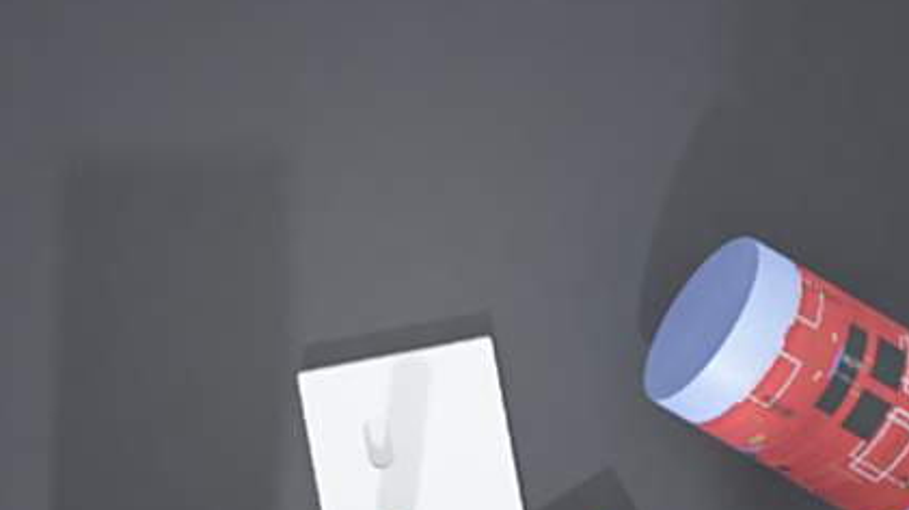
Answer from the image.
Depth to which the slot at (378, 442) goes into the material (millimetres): 6
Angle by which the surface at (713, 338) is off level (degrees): 89
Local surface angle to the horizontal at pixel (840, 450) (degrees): 33
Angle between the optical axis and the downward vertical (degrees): 5
